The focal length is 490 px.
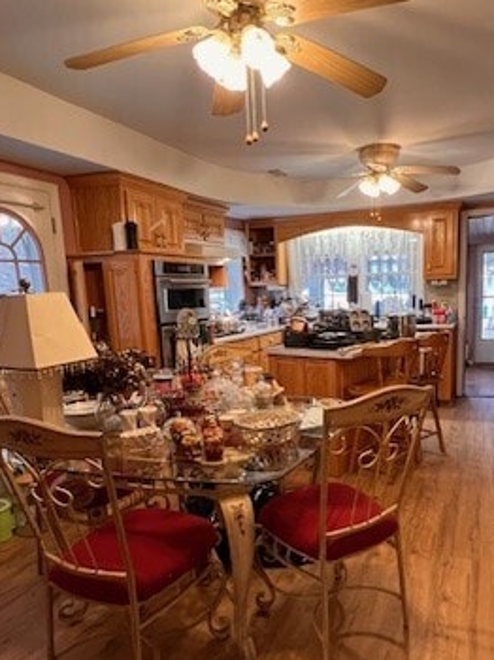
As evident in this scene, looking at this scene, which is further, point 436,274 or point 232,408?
point 436,274

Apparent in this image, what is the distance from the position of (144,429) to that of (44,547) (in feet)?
1.87

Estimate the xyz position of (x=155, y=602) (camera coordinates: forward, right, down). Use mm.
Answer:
(1684, -310, 957)

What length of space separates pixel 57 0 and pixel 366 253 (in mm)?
4831

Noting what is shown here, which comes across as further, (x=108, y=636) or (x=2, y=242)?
(x=2, y=242)

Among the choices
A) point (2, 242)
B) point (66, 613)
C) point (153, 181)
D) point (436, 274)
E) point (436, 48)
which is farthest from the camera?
point (436, 274)

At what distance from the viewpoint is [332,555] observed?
167cm

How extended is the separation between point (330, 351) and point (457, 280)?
2986 millimetres

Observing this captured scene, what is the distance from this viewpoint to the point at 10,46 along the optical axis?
8.96 ft

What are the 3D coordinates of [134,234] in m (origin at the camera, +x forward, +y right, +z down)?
(4.04, -0.83, -0.70)

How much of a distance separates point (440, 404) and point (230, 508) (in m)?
4.42

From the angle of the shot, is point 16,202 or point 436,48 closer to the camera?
point 436,48

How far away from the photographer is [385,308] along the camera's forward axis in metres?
6.34

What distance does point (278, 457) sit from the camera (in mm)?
1791

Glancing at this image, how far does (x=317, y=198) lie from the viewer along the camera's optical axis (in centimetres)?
614

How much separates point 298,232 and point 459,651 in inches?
217

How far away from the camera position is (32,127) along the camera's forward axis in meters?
3.25

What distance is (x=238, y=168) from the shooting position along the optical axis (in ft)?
17.8

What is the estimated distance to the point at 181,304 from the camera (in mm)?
4525

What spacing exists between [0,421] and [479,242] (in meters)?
7.62

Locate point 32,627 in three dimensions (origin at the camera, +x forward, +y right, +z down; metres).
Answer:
(2.14, -0.91, 1.29)

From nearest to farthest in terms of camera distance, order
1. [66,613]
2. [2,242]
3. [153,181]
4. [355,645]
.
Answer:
[355,645], [66,613], [2,242], [153,181]

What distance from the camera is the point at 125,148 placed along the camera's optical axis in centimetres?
400
